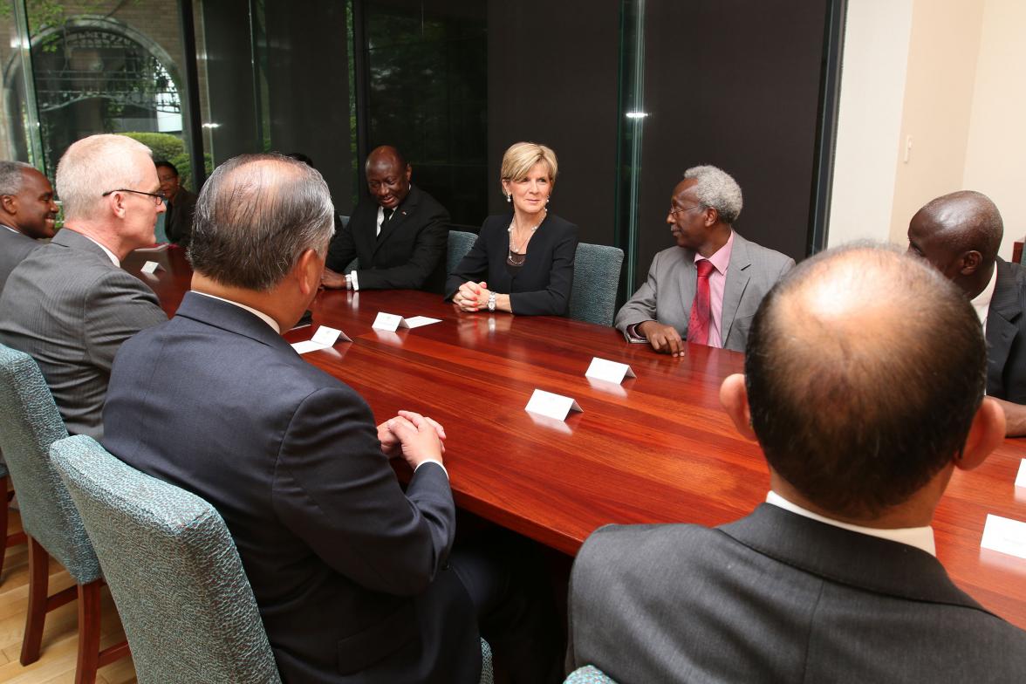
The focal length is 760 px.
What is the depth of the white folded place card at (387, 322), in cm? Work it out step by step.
Endpoints: (374, 320), (407, 327)
Actual span: about 13.9 cm
Span in the image = sqrt((407 - 374)^2 + (327 - 320)^2) = 34 px
Depth = focal length * actual span / span in the image = 760 * 13.9 / 34 = 310.7 cm
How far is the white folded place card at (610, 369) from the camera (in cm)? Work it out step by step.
Endpoints: (588, 366), (635, 377)
Actual span: about 14.9 cm
Span in the image = sqrt((635 - 588)^2 + (377 - 366)^2) = 48 px
Depth = focal length * actual span / span in the image = 760 * 14.9 / 48 = 235.9 cm
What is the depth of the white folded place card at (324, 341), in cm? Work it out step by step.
Endpoints: (294, 350), (342, 331)
Actual span: about 19.1 cm
Span in the image = sqrt((342 - 294)^2 + (350 - 331)^2) = 52 px
Depth = focal length * actual span / span in the image = 760 * 19.1 / 52 = 279.2 cm
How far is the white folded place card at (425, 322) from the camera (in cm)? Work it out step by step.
Endpoints: (405, 325), (440, 319)
Actual span: about 14.7 cm
Span in the image = sqrt((440 - 405)^2 + (325 - 319)^2) = 36 px
Depth = focal length * actual span / span in the image = 760 * 14.7 / 36 = 310.3 cm
